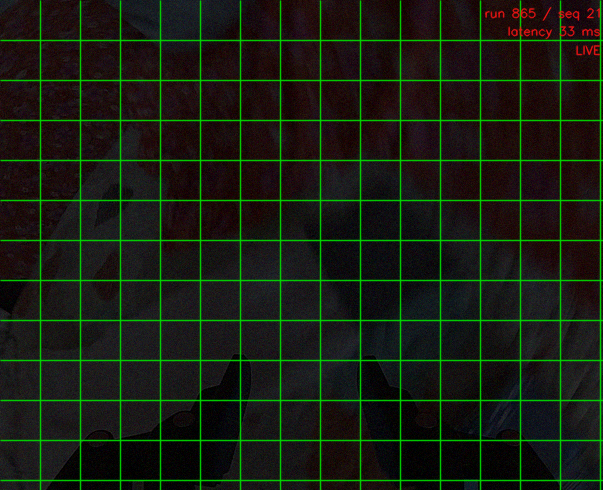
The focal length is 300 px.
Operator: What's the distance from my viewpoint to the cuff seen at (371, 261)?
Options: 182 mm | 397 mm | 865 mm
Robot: 182 mm
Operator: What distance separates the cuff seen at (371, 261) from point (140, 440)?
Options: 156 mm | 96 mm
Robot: 156 mm
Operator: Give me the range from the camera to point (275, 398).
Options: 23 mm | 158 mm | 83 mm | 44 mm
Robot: 158 mm
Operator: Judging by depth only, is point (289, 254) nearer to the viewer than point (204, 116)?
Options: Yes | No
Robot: Yes
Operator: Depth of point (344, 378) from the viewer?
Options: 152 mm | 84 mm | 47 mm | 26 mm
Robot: 152 mm
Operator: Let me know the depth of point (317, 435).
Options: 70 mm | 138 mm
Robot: 138 mm
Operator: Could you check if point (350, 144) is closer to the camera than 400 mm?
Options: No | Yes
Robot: Yes
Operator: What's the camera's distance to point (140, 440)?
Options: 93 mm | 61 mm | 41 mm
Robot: 61 mm
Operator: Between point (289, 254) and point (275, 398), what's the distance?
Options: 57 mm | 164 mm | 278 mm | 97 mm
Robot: 97 mm
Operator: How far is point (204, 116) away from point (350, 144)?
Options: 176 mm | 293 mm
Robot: 176 mm
